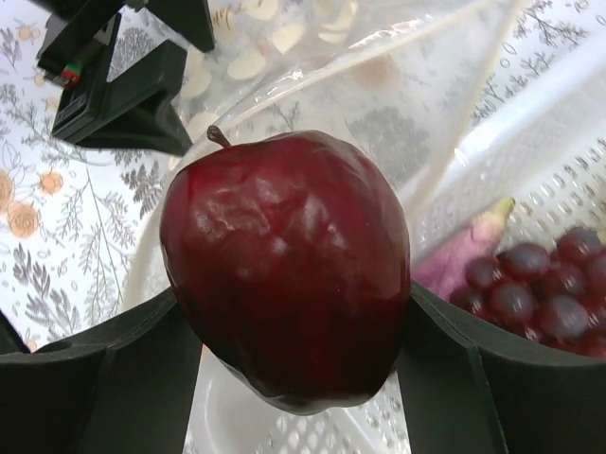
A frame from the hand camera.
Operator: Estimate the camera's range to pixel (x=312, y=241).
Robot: 3.4 inches.
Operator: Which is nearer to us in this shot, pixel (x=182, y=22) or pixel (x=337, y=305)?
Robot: Pixel (x=337, y=305).
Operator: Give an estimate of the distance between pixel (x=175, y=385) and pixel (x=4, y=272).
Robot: 11.5 inches.
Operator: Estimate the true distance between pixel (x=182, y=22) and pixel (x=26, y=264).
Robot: 9.0 inches.
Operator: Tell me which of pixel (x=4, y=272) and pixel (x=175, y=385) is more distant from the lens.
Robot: Pixel (x=4, y=272).
